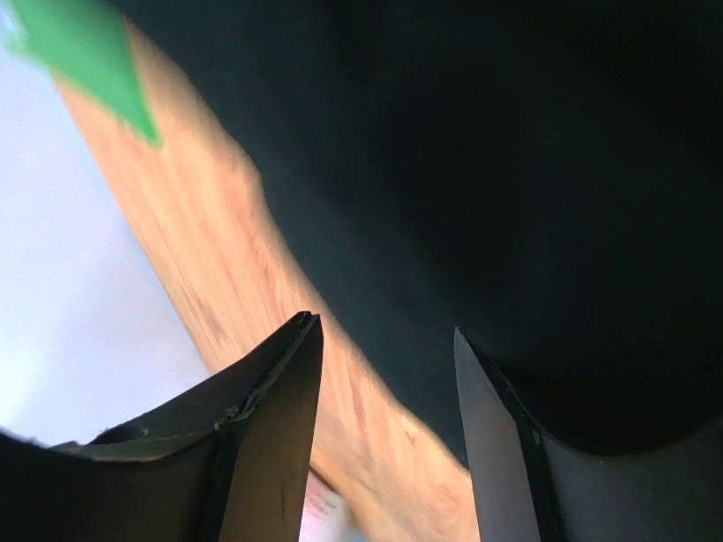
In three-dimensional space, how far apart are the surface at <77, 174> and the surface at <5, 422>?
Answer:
37.9 cm.
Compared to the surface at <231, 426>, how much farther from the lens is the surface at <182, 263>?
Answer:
61.5 cm.
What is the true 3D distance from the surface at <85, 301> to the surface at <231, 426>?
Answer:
83.1 cm.
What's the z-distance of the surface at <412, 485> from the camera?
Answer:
57.7 cm.
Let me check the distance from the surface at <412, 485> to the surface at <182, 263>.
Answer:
36.7 cm.
